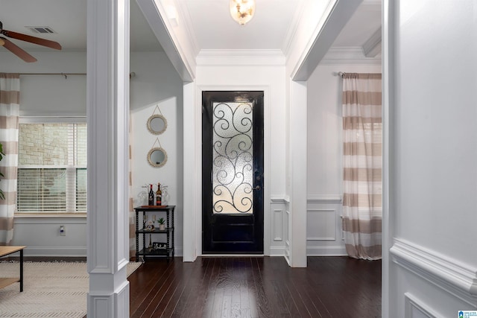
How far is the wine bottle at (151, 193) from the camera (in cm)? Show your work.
Edge pixels: (151, 184), (151, 205)
Physical span ≈ 30.2 cm
Span in pixels = 205 − 184 = 21 px
Focal length ≈ 350 px
Depth = focal length × physical span / span in pixels = 350 × 30.2 / 21 = 503.3 cm
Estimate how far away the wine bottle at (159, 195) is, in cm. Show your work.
Edge pixels: (159, 182), (158, 205)
Physical span ≈ 32.1 cm
Span in pixels = √((159 − 158)² + (205 − 182)²) = 23 px
Depth = focal length × physical span / span in pixels = 350 × 32.1 / 23 = 488.5 cm
